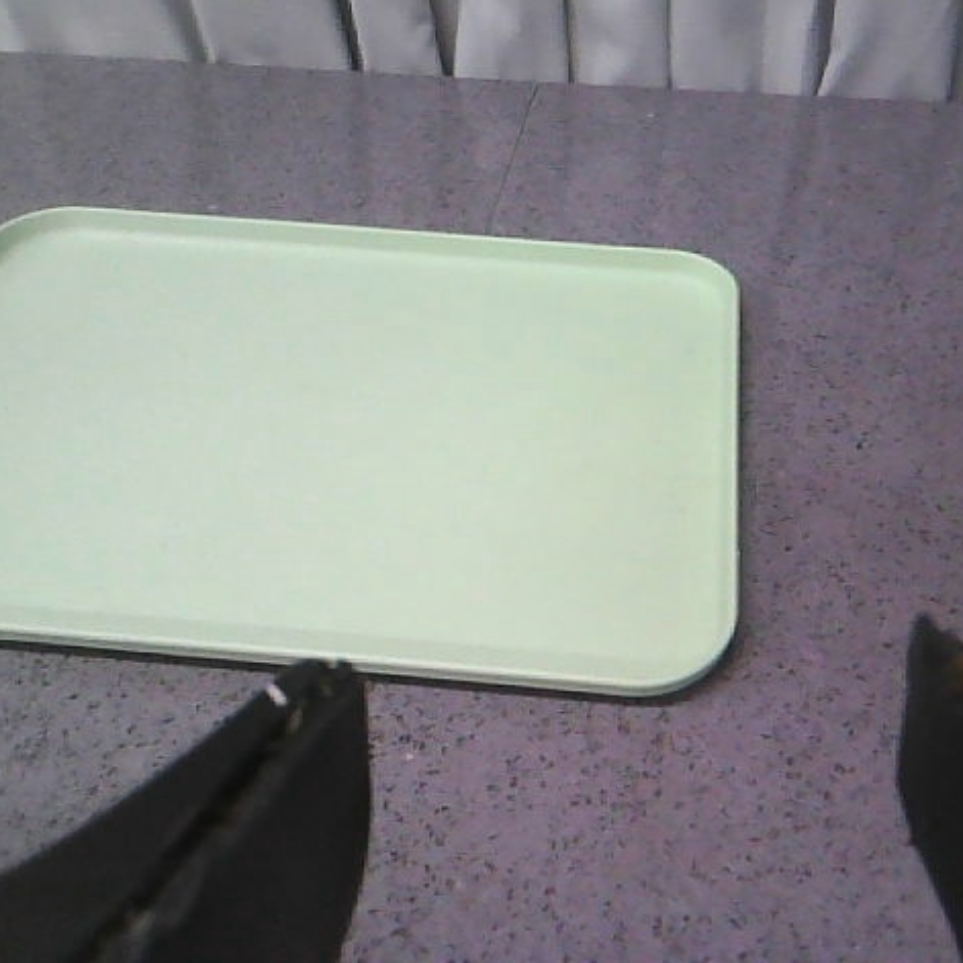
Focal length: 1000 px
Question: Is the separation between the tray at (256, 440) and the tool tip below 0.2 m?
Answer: no

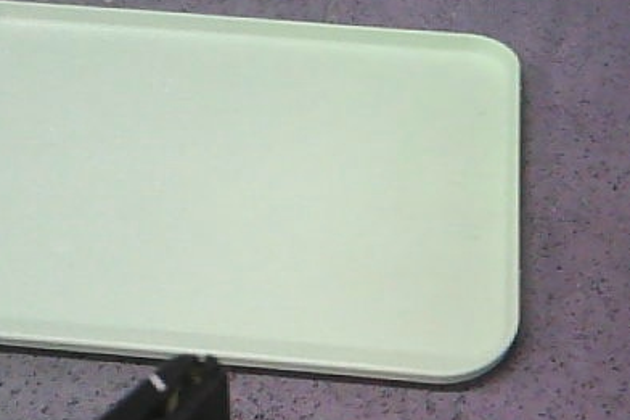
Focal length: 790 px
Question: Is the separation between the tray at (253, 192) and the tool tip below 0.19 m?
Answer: no

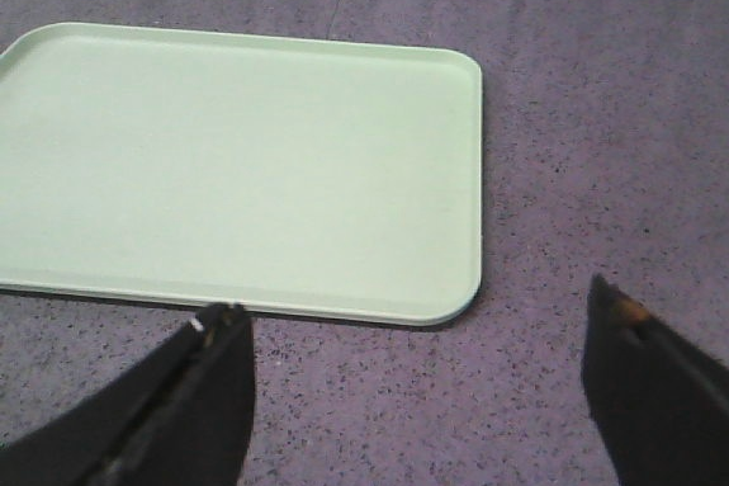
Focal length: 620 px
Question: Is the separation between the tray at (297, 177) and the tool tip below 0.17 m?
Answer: no

